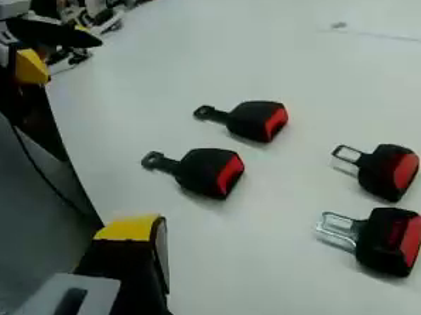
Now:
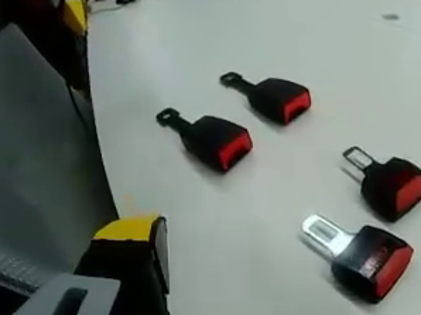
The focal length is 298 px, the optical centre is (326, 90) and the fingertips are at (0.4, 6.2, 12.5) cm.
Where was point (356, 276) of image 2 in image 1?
[381, 254]
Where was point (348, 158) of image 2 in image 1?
[338, 157]
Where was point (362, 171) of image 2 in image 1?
[354, 165]
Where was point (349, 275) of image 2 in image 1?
[373, 256]
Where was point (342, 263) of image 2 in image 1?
[364, 247]
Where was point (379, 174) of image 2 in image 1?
[371, 163]
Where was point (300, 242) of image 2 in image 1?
[316, 241]
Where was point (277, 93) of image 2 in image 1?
[254, 115]
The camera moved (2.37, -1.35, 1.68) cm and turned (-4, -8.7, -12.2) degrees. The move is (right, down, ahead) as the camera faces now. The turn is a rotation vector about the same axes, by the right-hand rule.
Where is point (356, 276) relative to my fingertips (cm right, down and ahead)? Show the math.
In image 1: (381, 254)
Lens distortion: significant, but it mostly cancels in the depth
With the camera's turn undone = (381, 254) rotated by (4, 8.7, 12.2) degrees = (392, 245)
Shift in x = 392 - 356 = 36 px
Pixels from centre = 392 - 326 = 66 px
Depth = (focal length × move right - pixels from centre × move ahead) / shift = (298 × 2.37 - 66 × 1.68) / 36 = (706.26 - 110.88) / 36 = 595.38 / 36 = 16.5 cm
Right of the camera ≈ 2.0 cm
Down from the camera ≈ 12.0 cm
Offset = (right, down, depth) - fingertips = (2.0, 12.0, 16.5) - (0.4, 6.2, 12.5) = (1.6, 5.8, 4.0) cm
Between the fingers? no
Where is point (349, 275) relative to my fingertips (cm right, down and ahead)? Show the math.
In image 1: (373, 256)
Lens distortion: significant, but it mostly cancels in the depth
With the camera's turn undone = (373, 256) rotated by (4, 8.7, 12.2) degrees = (384, 245)
Shift in x = 384 - 349 = 35 px
Pixels from centre = 384 - 326 = 58 px
Depth = (focal length × move right - pixels from centre × move ahead) / shift = (298 × 2.37 - 58 × 1.68) / 35 = (706.26 - 97.44) / 35 = 608.82 / 35 = 17.4 cm
Right of the camera ≈ 1.6 cm
Down from the camera ≈ 12.6 cm
Offset = (right, down, depth) - fingertips = (1.6, 12.6, 17.4) - (0.4, 6.2, 12.5) = (1.2, 6.4, 4.9) cm
Between the fingers? no
